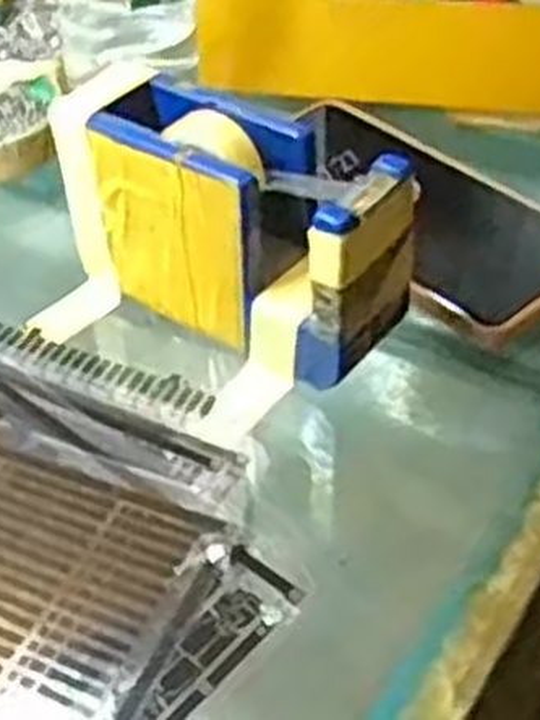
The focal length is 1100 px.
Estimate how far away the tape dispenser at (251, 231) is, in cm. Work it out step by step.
Opposite edges: (89, 153), (413, 265)
Real span ~ 12.9 cm
Span in pixels = sqrt((413 - 89)**2 + (265 - 153)**2) = 343 px
Depth = focal length * real span / span in pixels = 1100 * 12.9 / 343 = 41.4 cm
